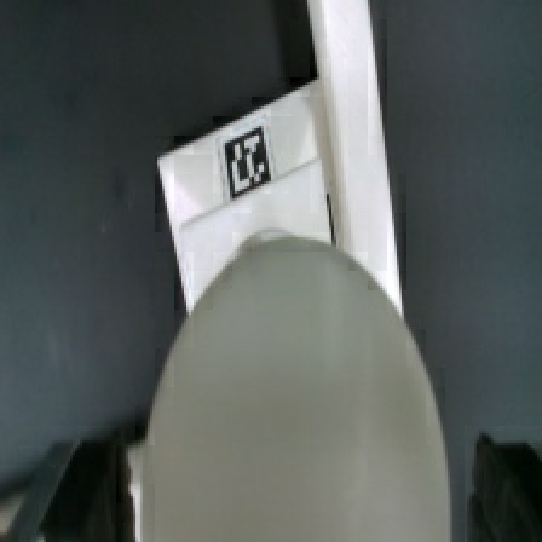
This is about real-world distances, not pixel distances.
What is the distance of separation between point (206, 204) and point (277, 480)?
12.0 centimetres

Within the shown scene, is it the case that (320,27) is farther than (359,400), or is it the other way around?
(320,27)

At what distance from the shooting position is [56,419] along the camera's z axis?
0.701ft

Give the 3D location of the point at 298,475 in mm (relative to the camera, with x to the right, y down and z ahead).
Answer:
(5, 24, 78)

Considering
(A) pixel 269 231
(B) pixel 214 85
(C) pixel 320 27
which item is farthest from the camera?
(B) pixel 214 85

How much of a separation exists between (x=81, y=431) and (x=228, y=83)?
0.137 m

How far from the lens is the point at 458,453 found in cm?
23.6

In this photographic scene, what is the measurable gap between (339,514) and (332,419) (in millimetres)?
11

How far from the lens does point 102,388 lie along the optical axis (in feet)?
0.701

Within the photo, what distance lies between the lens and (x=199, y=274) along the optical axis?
146 millimetres

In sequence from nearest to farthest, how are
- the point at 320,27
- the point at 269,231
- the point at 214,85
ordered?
the point at 269,231 → the point at 320,27 → the point at 214,85

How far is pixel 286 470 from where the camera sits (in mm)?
77

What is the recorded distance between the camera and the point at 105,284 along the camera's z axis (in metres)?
0.206

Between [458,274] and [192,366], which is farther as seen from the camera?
[458,274]

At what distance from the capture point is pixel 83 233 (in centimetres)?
20.2

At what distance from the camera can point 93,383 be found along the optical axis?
0.698 feet

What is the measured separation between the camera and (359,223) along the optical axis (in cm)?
18.2

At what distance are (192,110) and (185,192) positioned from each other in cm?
2.7

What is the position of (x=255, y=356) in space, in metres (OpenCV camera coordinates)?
(-0.004, 0.010, 0.078)

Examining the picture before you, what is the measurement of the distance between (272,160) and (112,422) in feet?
0.406

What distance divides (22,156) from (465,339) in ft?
0.817

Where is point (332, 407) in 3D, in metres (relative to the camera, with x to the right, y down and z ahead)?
(0.012, 0.016, 0.078)

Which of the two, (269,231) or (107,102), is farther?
(107,102)
